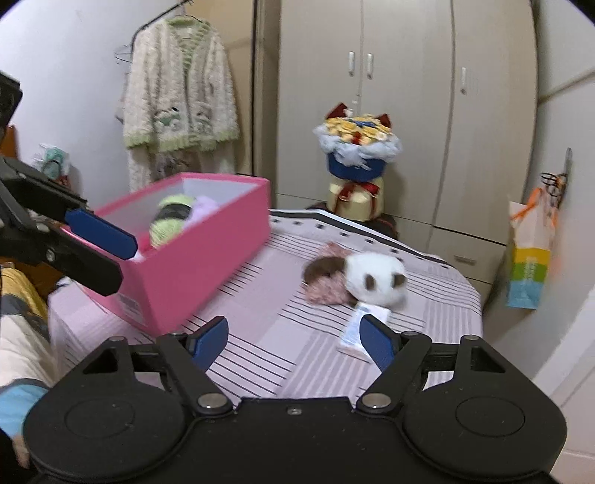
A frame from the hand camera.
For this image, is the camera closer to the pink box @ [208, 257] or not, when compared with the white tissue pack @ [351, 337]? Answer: No
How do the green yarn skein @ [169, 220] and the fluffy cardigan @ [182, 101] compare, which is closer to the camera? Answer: The green yarn skein
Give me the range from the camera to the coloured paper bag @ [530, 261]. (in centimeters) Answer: 49.1cm
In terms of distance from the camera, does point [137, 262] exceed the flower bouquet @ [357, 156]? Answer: No
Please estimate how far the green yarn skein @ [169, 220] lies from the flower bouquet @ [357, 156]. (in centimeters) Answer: 58.6cm
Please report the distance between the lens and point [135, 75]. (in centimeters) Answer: 80.2cm
